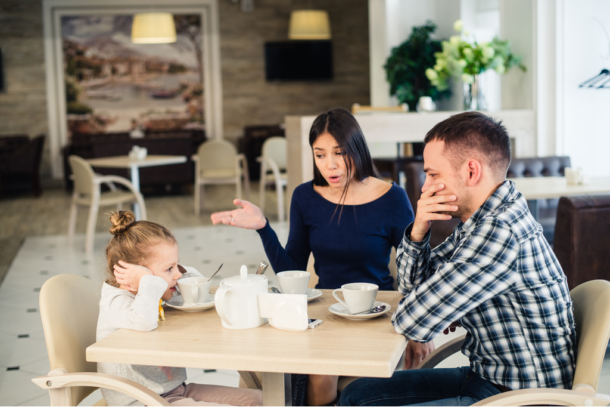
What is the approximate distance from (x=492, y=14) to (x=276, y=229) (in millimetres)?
3526

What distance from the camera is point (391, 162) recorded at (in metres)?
4.93

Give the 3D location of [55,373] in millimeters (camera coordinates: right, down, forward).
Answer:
(-579, 393, 1310)

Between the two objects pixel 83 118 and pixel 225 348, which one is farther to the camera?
pixel 83 118

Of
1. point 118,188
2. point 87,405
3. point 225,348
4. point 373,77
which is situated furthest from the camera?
point 118,188

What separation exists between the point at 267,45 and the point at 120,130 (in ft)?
10.7

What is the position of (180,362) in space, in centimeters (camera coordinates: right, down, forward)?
(-26, 33, 117)

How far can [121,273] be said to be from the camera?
4.72 feet

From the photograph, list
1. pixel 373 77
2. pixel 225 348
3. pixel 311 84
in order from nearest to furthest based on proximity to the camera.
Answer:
pixel 225 348, pixel 373 77, pixel 311 84

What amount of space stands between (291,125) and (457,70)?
4.77ft

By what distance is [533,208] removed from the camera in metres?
3.73

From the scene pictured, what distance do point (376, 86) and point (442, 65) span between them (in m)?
3.08

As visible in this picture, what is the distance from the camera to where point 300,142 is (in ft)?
13.3

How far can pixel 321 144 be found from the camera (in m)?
1.92

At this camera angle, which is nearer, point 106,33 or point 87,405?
point 87,405

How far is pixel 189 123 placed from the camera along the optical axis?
36.0ft

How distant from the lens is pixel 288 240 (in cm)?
212

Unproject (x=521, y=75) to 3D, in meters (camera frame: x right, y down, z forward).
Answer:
(1.73, -1.02, 4.53)

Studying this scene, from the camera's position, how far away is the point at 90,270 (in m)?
4.75

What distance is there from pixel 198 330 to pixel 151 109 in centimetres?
1006

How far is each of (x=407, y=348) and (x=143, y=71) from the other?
9.91m

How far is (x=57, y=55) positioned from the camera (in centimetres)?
1038

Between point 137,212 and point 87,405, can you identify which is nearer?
point 87,405
